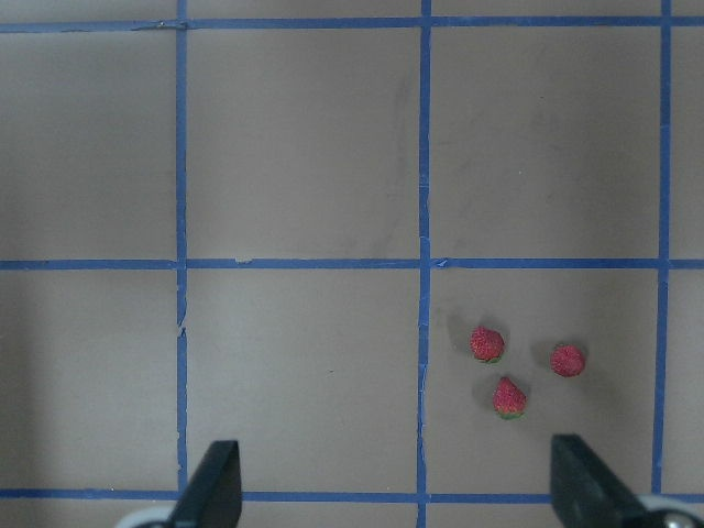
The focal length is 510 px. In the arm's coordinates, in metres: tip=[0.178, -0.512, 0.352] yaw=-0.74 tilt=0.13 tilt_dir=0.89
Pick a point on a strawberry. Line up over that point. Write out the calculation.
Strawberry: at (509, 398)
Where the gripper would land: (373, 333)
Gap right in the picture ≈ 0.129 m
Gap up in the picture ≈ -0.064 m
Picture right, in the arm's axes = (cos(yaw), sin(yaw)) = (cos(-0.74), sin(-0.74)) = (0.738, -0.674)
Picture up, in the arm's axes = (-sin(yaw), cos(yaw)) = (0.674, 0.738)
Move = gap right × picture right + gap up × picture up = 0.129 × (0.738, -0.674) + (-0.064) × (0.674, 0.738) = (0.052, -0.134) m
Goal = tip + move = (0.178, -0.512) + (0.052, -0.134) = (0.230, -0.646) m
Distance to move = √(0.052² + (-0.134)²) = 0.144 m
Lined up before the move (within 0.02 m)? 0.144 ≥ 0.02, so no
